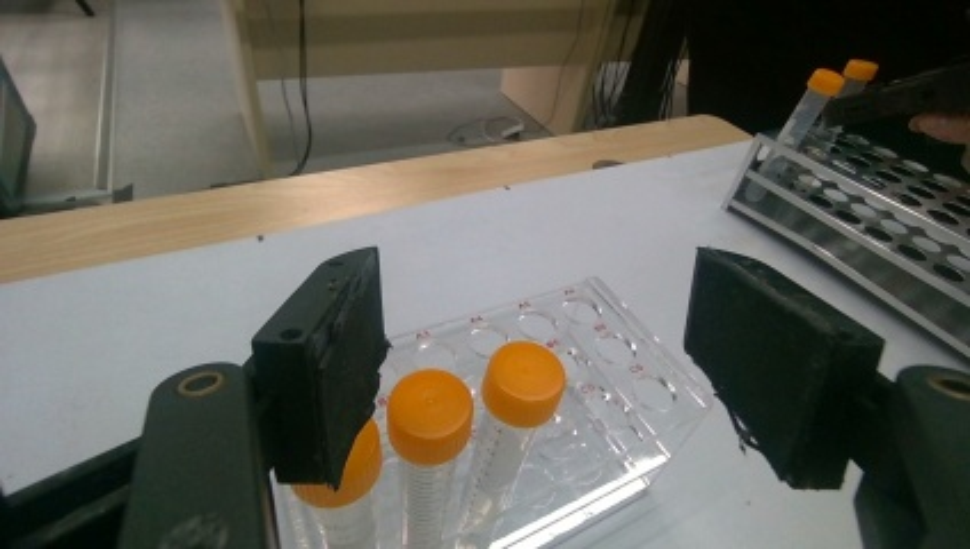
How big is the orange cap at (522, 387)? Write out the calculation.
True span ≈ 2.2 cm
Edges: (510, 424), (537, 344)
Span in the image = √((537 - 510)² + (424 - 344)²) = 84 px
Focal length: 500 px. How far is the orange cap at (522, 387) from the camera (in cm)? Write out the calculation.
Depth = focal length × true span / span in the image = 500 × 2.2 / 84 = 13.1 cm
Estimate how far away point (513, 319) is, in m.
0.214
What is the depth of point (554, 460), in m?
0.169
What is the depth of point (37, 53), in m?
2.087
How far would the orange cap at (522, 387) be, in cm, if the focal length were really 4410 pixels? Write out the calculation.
Depth = focal length × true span / span in the image = 4410 × 2.2 / 84 = 115.5 cm
